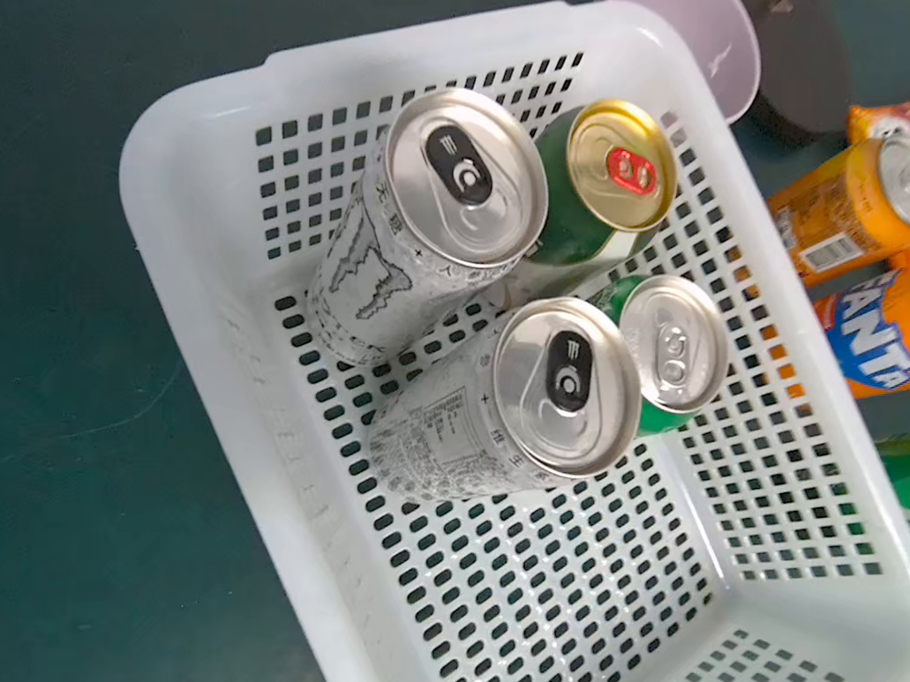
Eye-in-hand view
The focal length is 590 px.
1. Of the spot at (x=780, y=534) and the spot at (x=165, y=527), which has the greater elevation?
The spot at (x=780, y=534)
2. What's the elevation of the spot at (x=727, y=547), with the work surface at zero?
2.1 cm
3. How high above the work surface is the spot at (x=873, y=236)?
10.1 cm
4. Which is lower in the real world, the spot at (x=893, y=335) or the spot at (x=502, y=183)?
The spot at (x=893, y=335)
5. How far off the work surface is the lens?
30.1 cm
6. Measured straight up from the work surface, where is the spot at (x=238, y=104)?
10.0 cm
